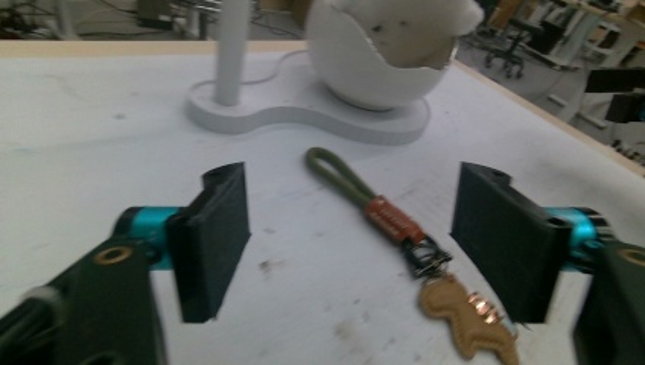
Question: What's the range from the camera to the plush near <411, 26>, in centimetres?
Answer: About 27.8 cm

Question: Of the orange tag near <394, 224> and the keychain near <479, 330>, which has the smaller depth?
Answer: The keychain

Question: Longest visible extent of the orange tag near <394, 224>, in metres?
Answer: About 0.040 m

